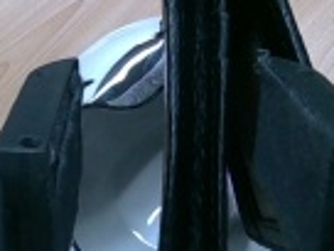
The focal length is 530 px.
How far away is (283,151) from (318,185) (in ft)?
0.041

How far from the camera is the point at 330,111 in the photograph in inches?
3.31

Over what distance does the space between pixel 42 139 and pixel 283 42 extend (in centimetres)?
5.8

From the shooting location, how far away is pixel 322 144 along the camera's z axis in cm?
7.9

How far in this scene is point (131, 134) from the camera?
21.5 cm

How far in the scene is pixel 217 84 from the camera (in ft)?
0.351

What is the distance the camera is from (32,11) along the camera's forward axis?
1.202 ft

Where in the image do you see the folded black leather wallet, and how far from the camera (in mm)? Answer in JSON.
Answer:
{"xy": [204, 97], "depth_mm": 107}

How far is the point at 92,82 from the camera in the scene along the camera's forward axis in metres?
0.214

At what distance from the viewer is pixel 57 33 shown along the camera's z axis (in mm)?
359

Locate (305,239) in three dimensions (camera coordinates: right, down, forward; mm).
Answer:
(21, 17, 86)

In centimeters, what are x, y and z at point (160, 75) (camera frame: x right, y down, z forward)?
(-0.3, -2.1, 21.5)

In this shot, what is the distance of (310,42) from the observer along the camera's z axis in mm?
361
